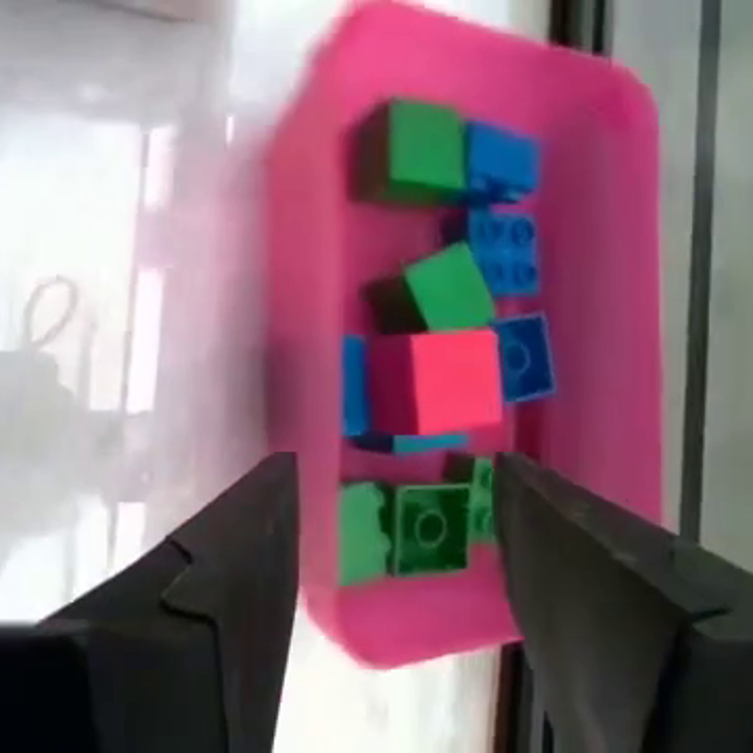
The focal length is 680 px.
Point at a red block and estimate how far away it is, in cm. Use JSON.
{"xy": [434, 373], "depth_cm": 20.2}
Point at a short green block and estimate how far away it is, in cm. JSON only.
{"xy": [362, 542], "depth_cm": 22.8}
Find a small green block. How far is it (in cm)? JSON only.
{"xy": [452, 295], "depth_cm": 23.6}
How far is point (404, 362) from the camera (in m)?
0.20
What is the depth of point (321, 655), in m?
0.25
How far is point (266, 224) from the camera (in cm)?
24.4
